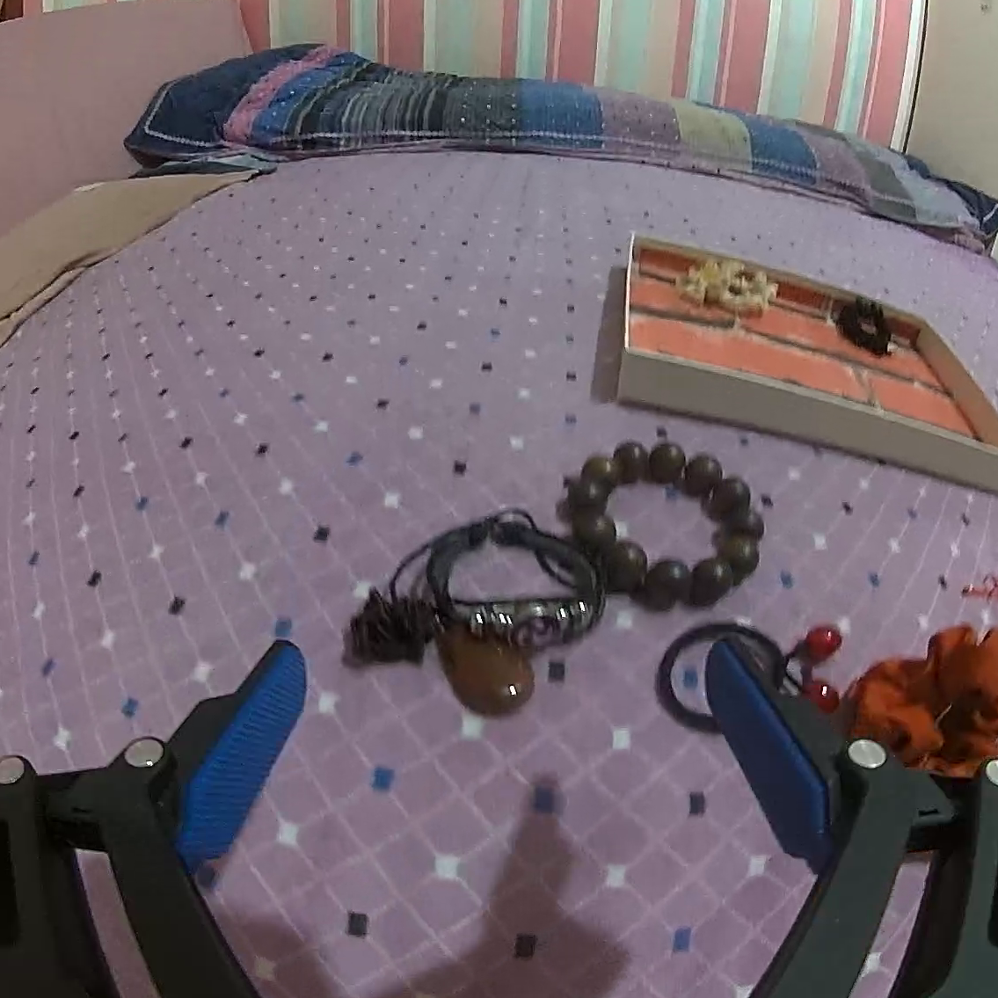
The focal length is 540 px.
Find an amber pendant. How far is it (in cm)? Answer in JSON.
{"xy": [489, 674], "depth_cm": 18.0}
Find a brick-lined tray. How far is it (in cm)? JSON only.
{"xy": [928, 433], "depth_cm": 26.7}
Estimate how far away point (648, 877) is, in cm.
13.6
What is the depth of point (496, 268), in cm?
46.7
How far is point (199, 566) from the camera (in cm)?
21.3
